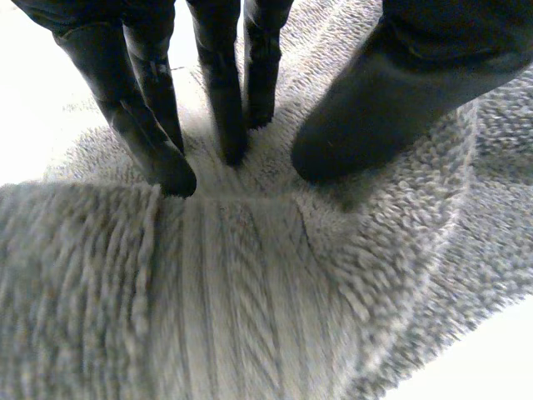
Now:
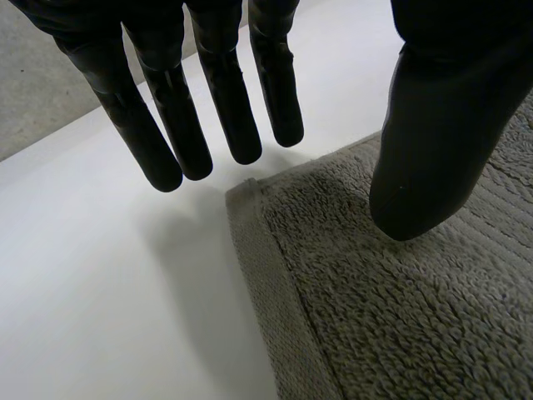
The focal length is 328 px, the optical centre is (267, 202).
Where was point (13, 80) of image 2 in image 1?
out of view
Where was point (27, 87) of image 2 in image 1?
out of view
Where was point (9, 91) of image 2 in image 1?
out of view
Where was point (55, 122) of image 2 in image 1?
out of view
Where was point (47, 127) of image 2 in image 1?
out of view
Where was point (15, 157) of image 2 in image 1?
out of view
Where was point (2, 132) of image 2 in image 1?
out of view
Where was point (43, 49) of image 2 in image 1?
out of view
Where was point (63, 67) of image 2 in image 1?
out of view
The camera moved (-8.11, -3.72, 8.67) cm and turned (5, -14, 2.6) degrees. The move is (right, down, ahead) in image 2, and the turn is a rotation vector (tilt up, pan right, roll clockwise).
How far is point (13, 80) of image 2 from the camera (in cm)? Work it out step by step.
Match in image 1: out of view, so can't triangulate
Depth ≈ 44.8 cm
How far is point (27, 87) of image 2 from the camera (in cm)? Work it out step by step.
Match in image 1: out of view, so can't triangulate
Depth ≈ 45.9 cm
